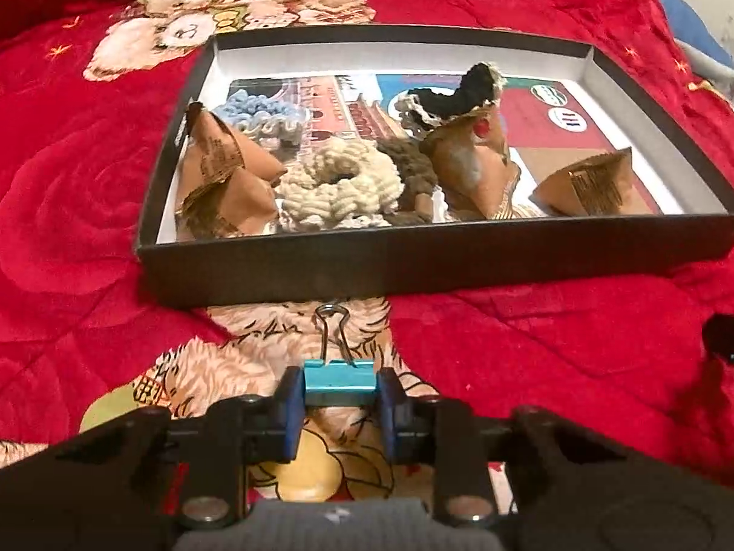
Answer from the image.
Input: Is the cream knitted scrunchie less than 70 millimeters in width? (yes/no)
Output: Yes
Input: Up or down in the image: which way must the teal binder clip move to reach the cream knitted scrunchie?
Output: Up
